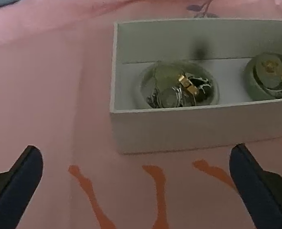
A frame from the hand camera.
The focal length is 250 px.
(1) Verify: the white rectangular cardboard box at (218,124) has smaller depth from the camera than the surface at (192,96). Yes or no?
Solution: Yes.
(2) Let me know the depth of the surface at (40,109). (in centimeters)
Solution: 19.9
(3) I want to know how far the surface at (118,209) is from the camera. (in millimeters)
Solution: 153
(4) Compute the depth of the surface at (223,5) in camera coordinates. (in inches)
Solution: 11.3
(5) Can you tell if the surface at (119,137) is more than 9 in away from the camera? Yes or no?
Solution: No.
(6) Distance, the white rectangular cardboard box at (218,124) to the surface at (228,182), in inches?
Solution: 1.7
